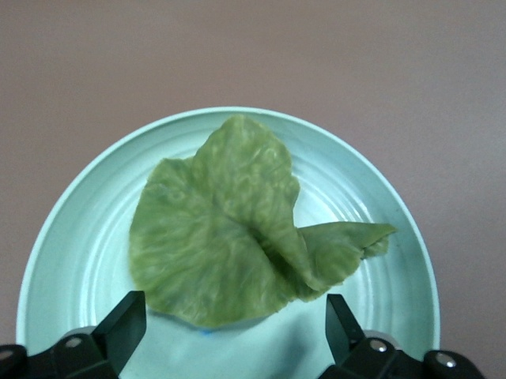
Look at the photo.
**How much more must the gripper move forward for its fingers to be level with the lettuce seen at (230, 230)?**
Roughly 0.7 cm

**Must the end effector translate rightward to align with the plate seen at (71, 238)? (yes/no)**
No

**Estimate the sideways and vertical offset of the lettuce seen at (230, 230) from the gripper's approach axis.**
Left by 0.3 cm and up by 4.1 cm

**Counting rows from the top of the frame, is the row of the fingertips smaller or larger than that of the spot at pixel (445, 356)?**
Smaller

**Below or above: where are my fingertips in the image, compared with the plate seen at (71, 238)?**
Below

